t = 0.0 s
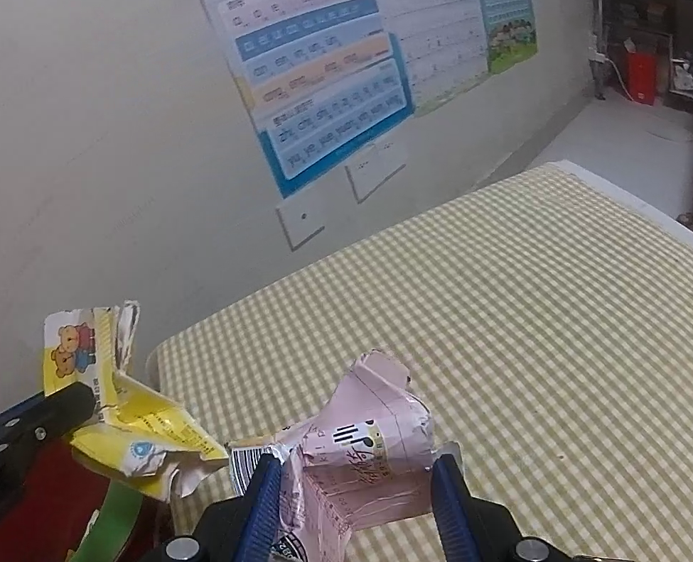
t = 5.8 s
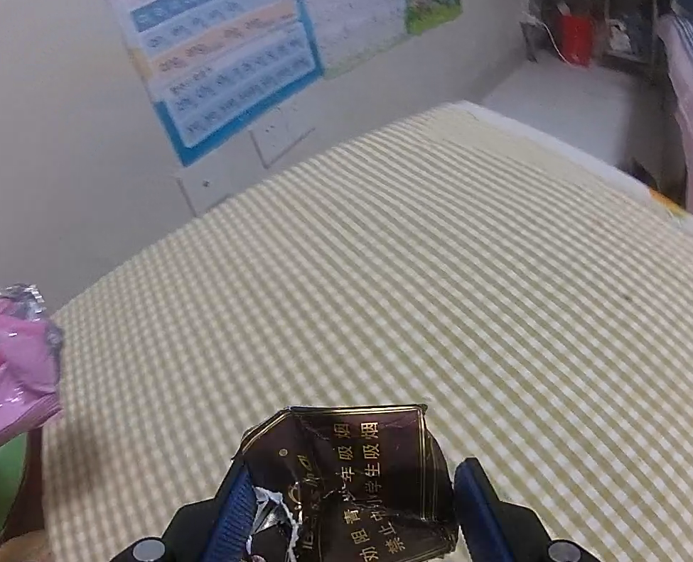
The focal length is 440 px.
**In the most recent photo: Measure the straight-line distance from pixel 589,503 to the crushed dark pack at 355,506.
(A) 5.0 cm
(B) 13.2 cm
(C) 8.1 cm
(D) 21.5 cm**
B

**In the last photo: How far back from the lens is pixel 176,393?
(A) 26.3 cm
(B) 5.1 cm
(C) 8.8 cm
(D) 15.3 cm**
A

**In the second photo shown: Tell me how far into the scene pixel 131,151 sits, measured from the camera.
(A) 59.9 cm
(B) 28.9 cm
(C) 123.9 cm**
A

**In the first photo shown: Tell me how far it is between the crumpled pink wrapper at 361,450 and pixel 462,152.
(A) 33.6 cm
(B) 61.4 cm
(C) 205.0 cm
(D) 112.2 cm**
D

